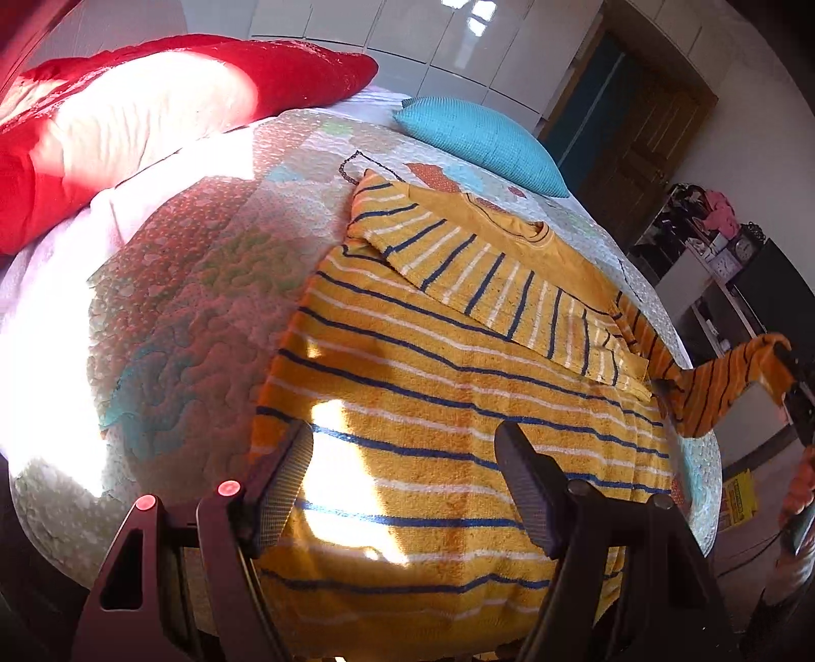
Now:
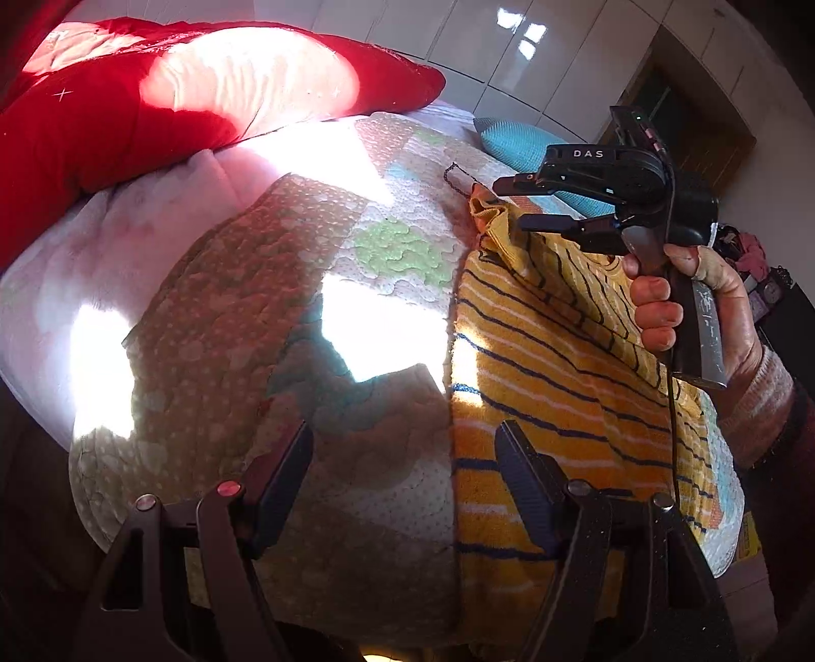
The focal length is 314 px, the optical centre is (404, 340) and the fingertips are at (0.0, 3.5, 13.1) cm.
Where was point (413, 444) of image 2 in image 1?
[209, 468]
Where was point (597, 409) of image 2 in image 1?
[470, 417]
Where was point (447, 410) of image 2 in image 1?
[247, 435]
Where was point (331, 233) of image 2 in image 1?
[184, 261]
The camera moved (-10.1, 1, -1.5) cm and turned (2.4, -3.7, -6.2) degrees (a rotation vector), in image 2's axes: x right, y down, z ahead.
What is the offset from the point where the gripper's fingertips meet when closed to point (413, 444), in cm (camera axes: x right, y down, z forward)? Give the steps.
Match in image 1: (209, 468)
Lens distortion: too large to triangulate
Estimated depth ≈ 14.5 cm
Right of the camera ≈ 0.4 cm
Down from the camera ≈ 5.0 cm
From the fingertips = (right, down, depth) - fingertips = (0.4, 5.0, 14.5) - (0.0, 3.5, 13.1) = (0.4, 1.5, 1.4) cm
Would the fingertips close on that exact spot? no
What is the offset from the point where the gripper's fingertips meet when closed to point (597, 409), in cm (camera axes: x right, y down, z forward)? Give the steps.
Match in image 1: (470, 417)
Lens distortion: too large to triangulate
Estimated depth ≈ 20.3 cm
Right of the camera ≈ 14.8 cm
Down from the camera ≈ 5.3 cm
From the fingertips = (right, down, depth) - fingertips = (14.8, 5.3, 20.3) - (0.0, 3.5, 13.1) = (14.8, 1.8, 7.2) cm
Would the fingertips close on that exact spot? no
